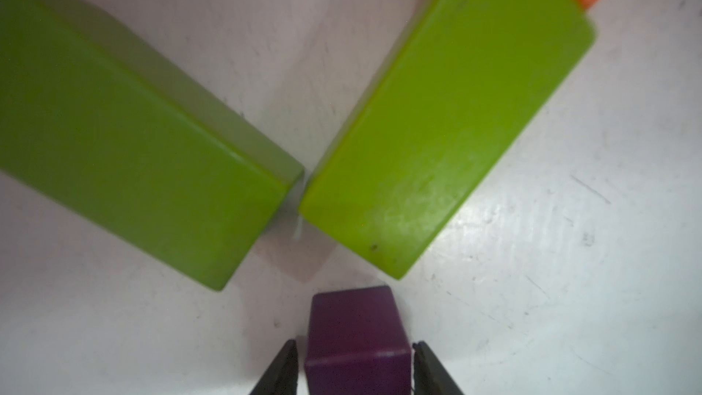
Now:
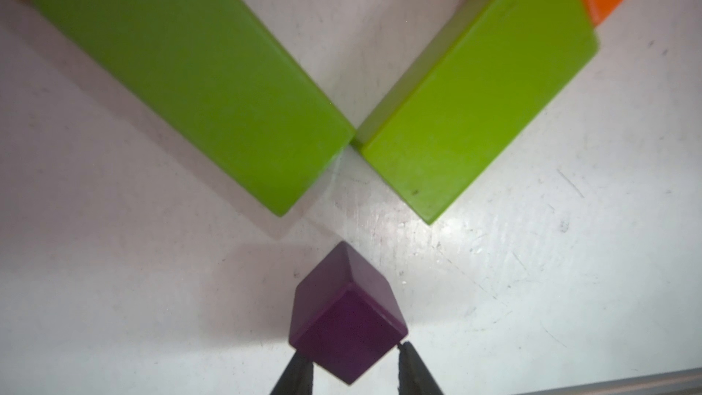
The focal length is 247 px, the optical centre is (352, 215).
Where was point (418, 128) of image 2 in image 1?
[368, 170]
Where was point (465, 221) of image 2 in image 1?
[461, 248]
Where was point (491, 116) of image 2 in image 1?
[460, 142]
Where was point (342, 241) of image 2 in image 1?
[318, 290]
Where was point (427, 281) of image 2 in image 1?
[426, 317]
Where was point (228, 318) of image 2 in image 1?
[214, 373]
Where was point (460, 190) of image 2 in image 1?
[433, 233]
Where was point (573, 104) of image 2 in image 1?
[581, 96]
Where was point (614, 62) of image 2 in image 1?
[632, 36]
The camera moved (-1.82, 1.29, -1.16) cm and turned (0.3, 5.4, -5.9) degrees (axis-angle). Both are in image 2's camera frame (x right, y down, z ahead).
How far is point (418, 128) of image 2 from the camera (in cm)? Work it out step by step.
In image 1: (368, 170)
Lens distortion: small
Without the rotation = (368, 170) rotated by (-0.3, -5.4, 5.9) degrees = (349, 172)
Shift in x = 349 − 418 = -69 px
Pixels from centre = 349 − 352 = -3 px
Depth = (focal length × move right − pixels from centre × move ahead) / shift = (247 × (-1.82) − (-3) × (-1.16)) / (-69) = (-449.54 − 3.48) / (-69) = -453.02 / (-69) = 6.6 cm
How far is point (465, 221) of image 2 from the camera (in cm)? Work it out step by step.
In image 1: (461, 248)
Lens distortion: small
Without the rotation = (461, 248) rotated by (-0.3, -5.4, 5.9) degrees = (431, 258)
Shift in y = 258 − 221 = 37 px
Pixels from centre = 258 − 215 = 43 px
Depth = (focal length × move down − pixels from centre × move ahead) / shift = (247 × 1.29 − 43 × (-1.16)) / 37 = (318.63 − (-49.88)) / 37 = 368.51 / 37 = 10.0 cm
